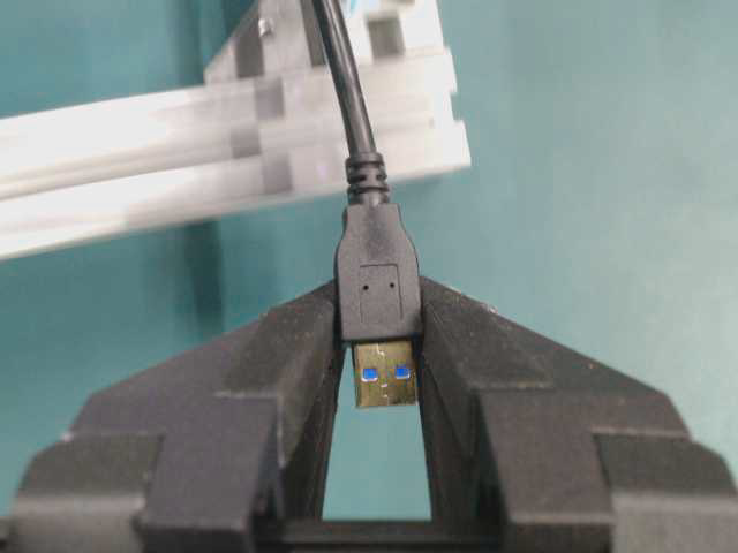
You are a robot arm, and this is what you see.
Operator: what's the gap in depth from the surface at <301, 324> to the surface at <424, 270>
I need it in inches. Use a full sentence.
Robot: From the camera, the surface at <424, 270> is more distant than the surface at <301, 324> by 3.8 inches.
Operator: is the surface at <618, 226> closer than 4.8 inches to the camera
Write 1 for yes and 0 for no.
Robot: 0
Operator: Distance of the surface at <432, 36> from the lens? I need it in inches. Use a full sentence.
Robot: The distance between the lens and the surface at <432, 36> is 7.0 inches.
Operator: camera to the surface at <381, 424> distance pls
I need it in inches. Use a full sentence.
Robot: The camera's distance to the surface at <381, 424> comes out to 8.3 inches.
